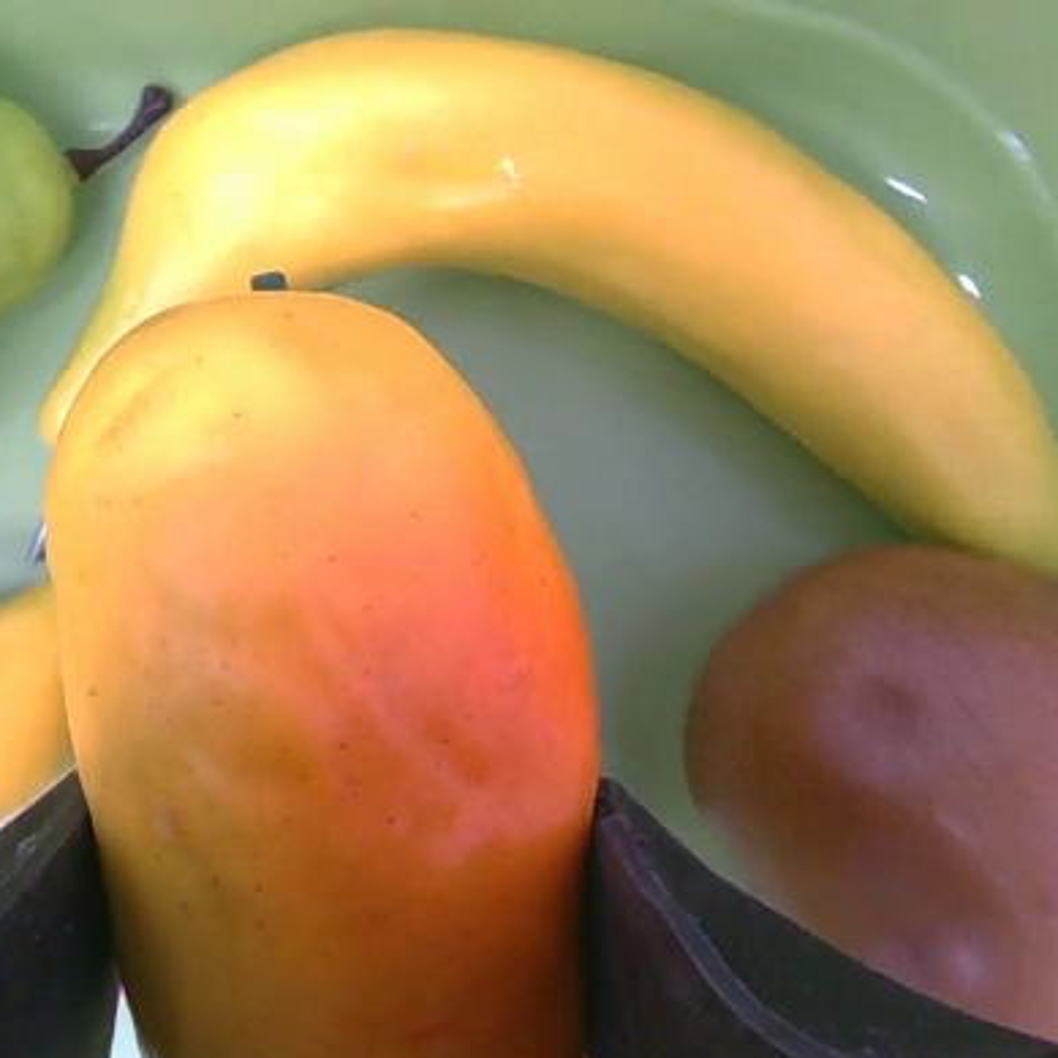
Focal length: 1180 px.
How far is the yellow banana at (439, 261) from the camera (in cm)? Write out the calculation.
Actual span ≈ 12.3 cm
Edge pixels: (127, 220), (995, 334)
Span in pixels = sqrt((995 - 127)^2 + (334 - 220)^2) = 875 px
Distance from the camera = focal length * actual span / span in pixels = 1180 * 12.3 / 875 = 16.6 cm
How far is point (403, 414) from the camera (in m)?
0.108
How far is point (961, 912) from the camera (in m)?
0.152
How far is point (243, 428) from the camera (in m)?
0.105
